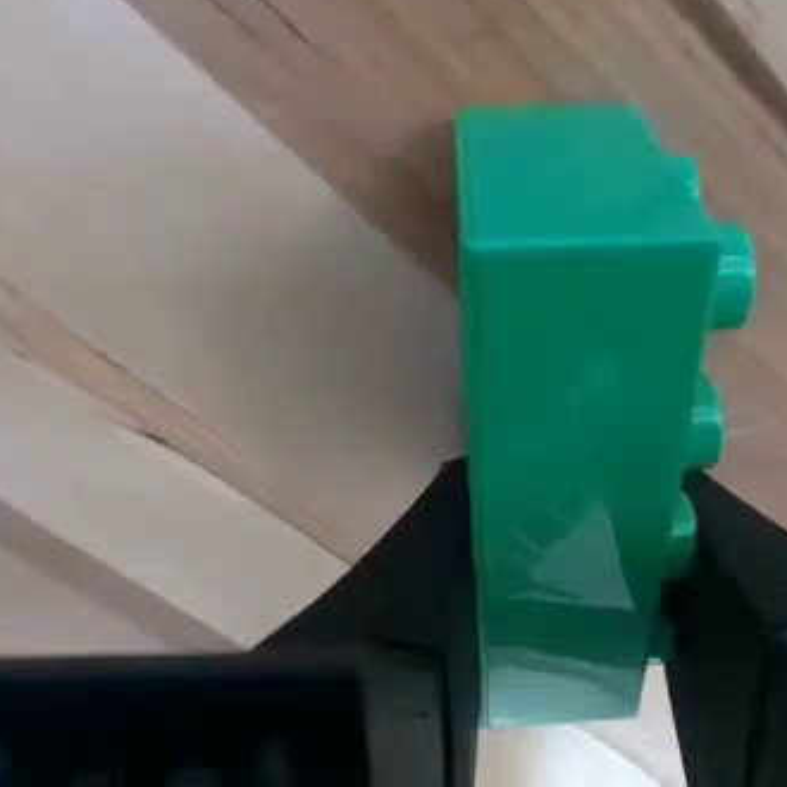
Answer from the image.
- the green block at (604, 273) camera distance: 59 mm
